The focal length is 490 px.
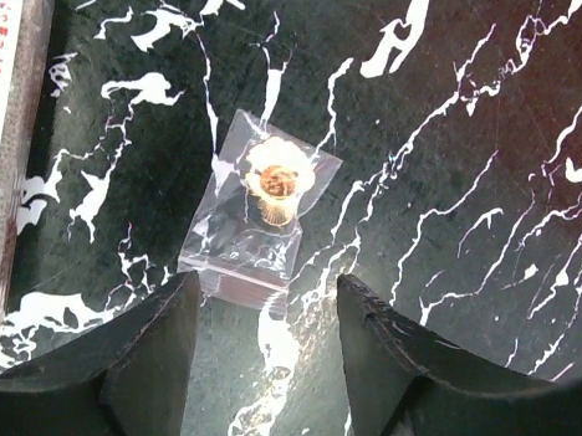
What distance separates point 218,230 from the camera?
0.17 m

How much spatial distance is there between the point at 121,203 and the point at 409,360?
10.7 centimetres

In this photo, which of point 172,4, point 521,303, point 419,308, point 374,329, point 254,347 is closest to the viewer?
point 374,329

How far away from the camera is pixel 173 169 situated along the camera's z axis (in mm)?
156

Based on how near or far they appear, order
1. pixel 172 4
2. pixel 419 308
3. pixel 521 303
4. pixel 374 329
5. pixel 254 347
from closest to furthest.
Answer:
pixel 374 329
pixel 172 4
pixel 254 347
pixel 419 308
pixel 521 303

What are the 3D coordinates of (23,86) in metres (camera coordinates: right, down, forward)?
(-0.065, -0.032, 0.114)

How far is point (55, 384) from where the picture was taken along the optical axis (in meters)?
0.06

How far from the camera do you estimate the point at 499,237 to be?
0.21 m

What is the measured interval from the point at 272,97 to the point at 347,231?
5.7 centimetres

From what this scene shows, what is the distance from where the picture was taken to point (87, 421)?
0.06 m

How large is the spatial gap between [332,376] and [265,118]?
0.11 m

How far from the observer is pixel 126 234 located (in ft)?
0.51

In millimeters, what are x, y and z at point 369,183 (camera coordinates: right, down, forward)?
(29, -13, 183)

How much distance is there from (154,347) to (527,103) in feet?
0.58

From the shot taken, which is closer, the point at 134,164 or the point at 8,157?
the point at 8,157

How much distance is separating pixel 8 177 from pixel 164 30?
0.209ft

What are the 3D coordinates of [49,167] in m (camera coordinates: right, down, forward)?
(-0.073, -0.015, 0.143)

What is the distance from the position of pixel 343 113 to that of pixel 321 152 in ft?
0.05

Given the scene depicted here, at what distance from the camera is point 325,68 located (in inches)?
6.56

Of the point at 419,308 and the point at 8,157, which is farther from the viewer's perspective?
the point at 419,308

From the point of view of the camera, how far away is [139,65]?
0.15 m

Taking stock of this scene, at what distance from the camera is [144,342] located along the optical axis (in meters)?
0.09

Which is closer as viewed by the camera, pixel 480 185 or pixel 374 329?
pixel 374 329
